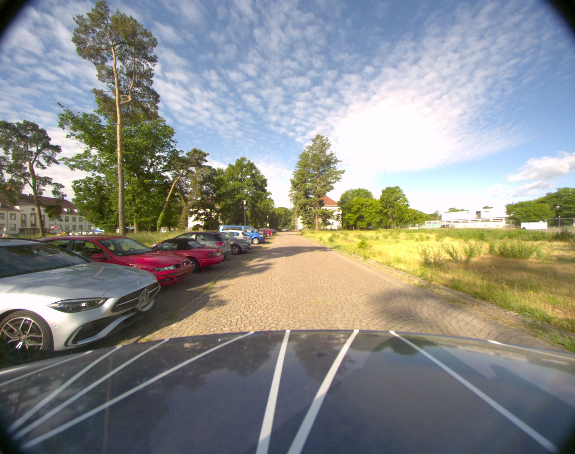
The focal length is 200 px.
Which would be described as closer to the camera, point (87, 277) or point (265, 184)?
point (87, 277)

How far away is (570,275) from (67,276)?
12352 millimetres

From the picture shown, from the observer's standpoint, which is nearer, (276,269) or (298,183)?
(276,269)

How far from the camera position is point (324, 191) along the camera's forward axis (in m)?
55.8

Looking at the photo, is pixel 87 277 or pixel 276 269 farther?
pixel 276 269

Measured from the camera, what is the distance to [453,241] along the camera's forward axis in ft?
58.9

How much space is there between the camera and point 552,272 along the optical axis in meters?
6.29

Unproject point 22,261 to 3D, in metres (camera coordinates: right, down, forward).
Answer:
(-4.27, 0.51, 3.24)

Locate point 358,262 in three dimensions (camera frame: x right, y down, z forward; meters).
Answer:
(3.46, 1.64, 10.04)

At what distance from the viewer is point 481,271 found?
7221 mm

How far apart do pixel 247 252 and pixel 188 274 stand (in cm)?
703

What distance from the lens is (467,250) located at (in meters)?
9.53

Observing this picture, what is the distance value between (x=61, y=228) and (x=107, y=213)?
36709mm

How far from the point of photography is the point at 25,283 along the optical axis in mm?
2978

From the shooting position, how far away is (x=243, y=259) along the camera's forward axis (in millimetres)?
11371

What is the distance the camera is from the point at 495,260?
8635 millimetres

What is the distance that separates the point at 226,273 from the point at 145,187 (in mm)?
46881

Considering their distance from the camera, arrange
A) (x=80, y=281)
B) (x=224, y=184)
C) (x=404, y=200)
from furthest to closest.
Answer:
(x=224, y=184)
(x=404, y=200)
(x=80, y=281)

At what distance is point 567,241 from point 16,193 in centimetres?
6966

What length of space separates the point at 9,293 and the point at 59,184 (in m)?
55.7

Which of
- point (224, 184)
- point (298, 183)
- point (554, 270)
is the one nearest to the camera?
point (554, 270)

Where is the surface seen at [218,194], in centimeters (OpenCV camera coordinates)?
(-2059, -1013, 5916)

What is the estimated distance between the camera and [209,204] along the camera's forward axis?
52201 mm
